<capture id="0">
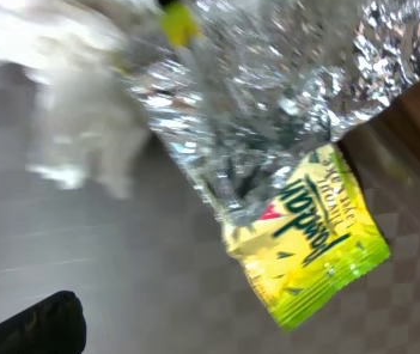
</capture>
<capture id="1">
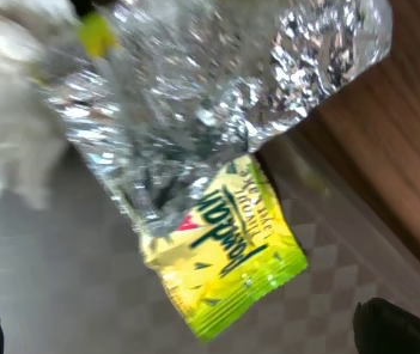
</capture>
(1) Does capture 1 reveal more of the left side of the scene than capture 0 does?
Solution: no
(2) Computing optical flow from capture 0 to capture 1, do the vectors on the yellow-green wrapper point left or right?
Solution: left
